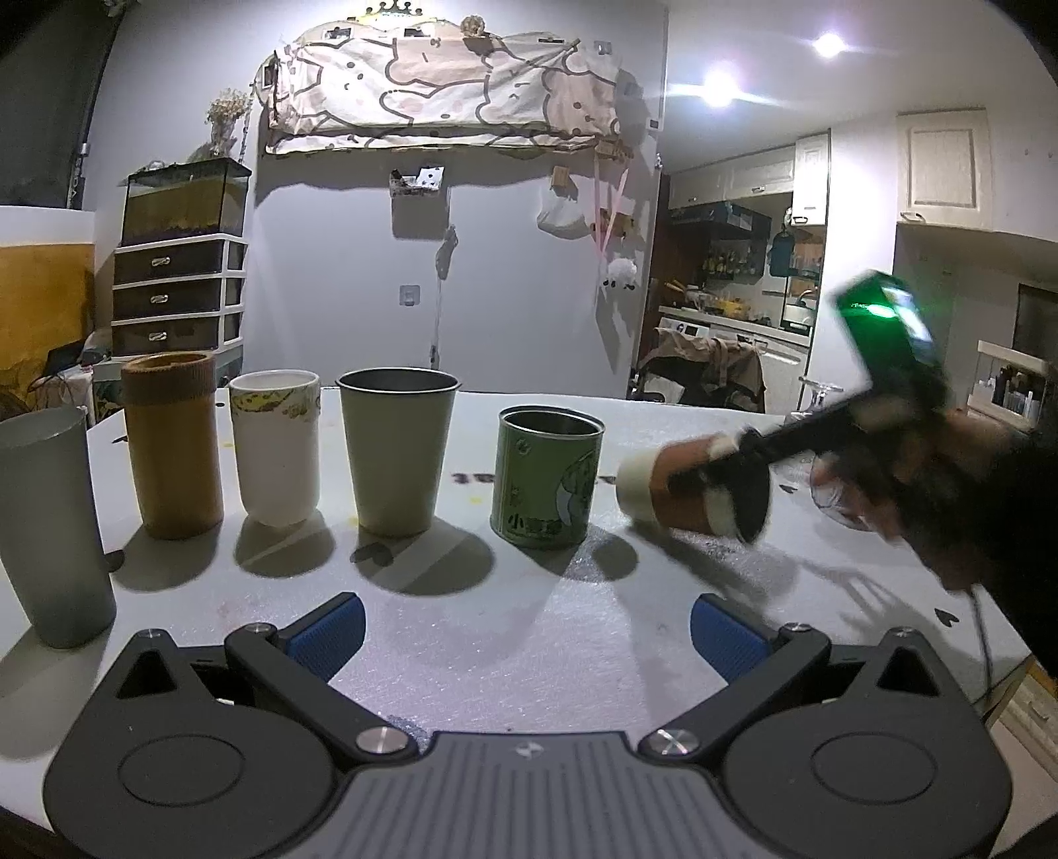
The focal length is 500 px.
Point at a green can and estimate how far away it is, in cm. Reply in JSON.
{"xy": [546, 476], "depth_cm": 31.7}
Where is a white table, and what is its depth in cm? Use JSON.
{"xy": [529, 595], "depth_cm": 28.3}
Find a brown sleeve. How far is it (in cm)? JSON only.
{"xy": [681, 512], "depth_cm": 32.4}
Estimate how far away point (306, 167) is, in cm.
100.6
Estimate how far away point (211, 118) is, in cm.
79.1
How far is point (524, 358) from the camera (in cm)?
134.9
